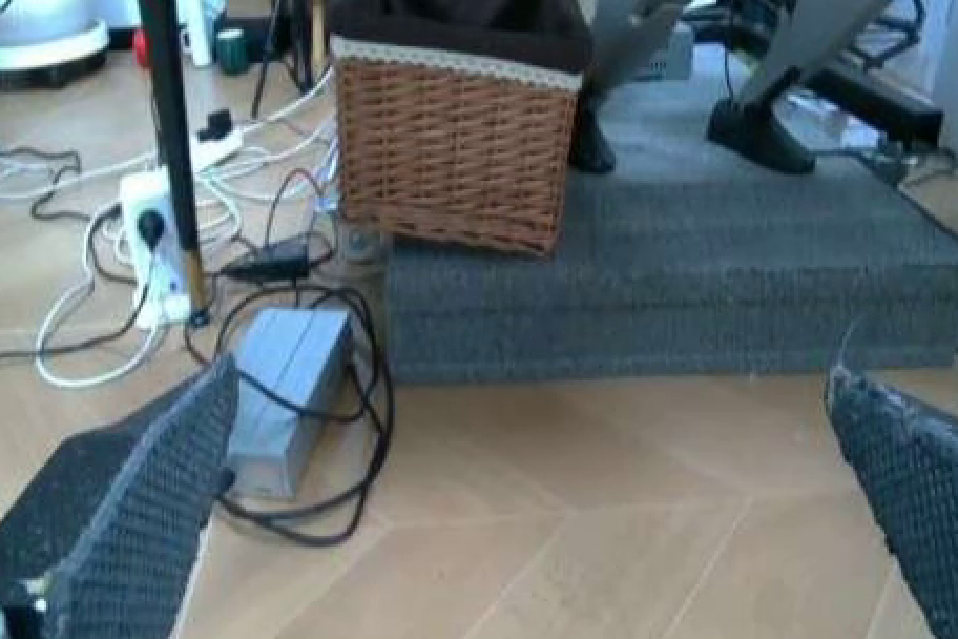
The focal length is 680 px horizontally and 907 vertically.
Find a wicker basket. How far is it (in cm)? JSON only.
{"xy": [452, 139], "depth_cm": 84.4}
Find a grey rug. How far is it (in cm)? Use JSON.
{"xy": [700, 261], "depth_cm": 88.6}
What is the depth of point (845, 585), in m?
0.66
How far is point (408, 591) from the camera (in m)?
0.67
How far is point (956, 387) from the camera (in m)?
0.87
